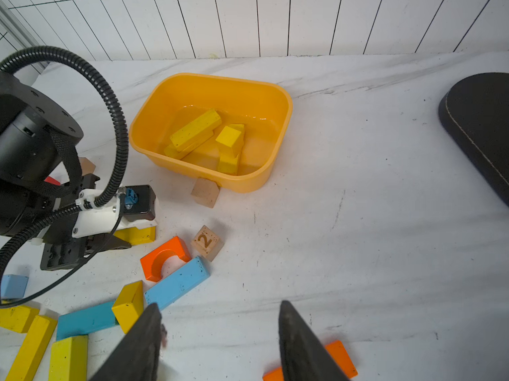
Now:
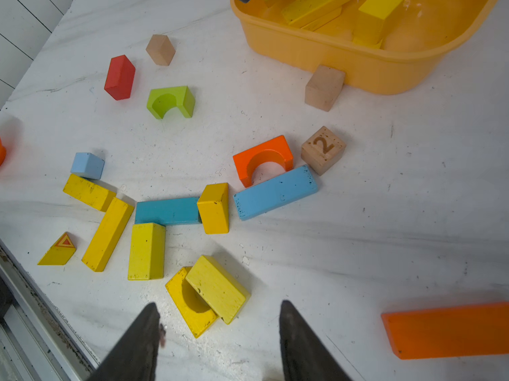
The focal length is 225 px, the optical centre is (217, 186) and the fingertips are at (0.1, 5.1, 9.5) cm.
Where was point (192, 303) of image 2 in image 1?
out of view
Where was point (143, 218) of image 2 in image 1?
[64, 332]
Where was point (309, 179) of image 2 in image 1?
[200, 268]
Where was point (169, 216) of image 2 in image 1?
[89, 325]
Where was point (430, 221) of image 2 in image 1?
[285, 285]
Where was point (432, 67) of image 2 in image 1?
[270, 171]
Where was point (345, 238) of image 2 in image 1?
[232, 312]
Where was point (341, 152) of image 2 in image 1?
[221, 242]
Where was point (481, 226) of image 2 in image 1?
[315, 283]
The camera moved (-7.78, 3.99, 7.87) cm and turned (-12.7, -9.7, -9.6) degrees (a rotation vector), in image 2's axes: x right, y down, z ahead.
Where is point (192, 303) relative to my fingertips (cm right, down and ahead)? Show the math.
Same point in image 1: out of view, so can't triangulate
Depth ≈ 23.1 cm
Right of the camera ≈ -2.5 cm
Down from the camera ≈ 11.2 cm
Offset = (right, down, depth) - fingertips = (-2.5, 11.2, 23.1) - (0.1, 5.1, 9.5) = (-2.6, 6.1, 13.6) cm
Between the fingers? no
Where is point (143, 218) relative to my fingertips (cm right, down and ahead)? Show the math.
Same point in image 1: (64, 332)
Lens distortion: small
With the camera's turn undone = (64, 332) rotated by (12.7, 9.7, 9.6) degrees = (111, 241)
Parallax in x = 111 - 143 = -32 px
Pixels from centre = 111 - 217 = -106 px
Depth = (focal length · move right - pixels from centre · move ahead) / parallax = (225 · (-7.78) - (-106) · 7.87) / (-32) = (-1750.5 - (-834.22)) / (-32) = -916.28 / (-32) = 28.6 cm
Right of the camera ≈ -9.4 cm
Down from the camera ≈ 3.8 cm
Offset = (right, down, depth) - fingertips = (-9.4, 3.8, 28.6) - (0.1, 5.1, 9.5) = (-9.5, -1.3, 19.1) cm
Between the fingers? no
